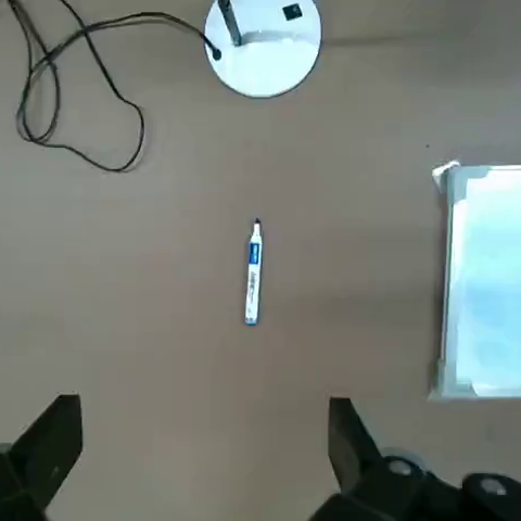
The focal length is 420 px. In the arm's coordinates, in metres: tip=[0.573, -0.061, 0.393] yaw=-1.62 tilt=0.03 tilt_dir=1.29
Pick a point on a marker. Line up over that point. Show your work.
Marker: at (255, 241)
Going straight down, the gripper lands at: (238, 269)
Offset right in the picture ≈ 0.022 m
Offset up in the picture ≈ 0.036 m
Picture right, in the arm's axes = (cos(yaw), sin(yaw)) = (cos(-1.62), sin(-1.62)) = (-0.049, -0.999)
Picture up, in the arm's axes = (-sin(yaw), cos(yaw)) = (0.999, -0.049)
Move = offset right * picture right + offset up * picture up = 0.022 * (-0.049, -0.999) + 0.036 * (0.999, -0.049) = (0.035, -0.024) m
Target = tip + move = (0.573, -0.061) + (0.035, -0.024) = (0.608, -0.085) m
Distance to move = sqrt(0.035^2 + (-0.024)^2) = 0.042 m
Lined up to begin with (within 0.02 m)? 0.042 >= 0.02, so no
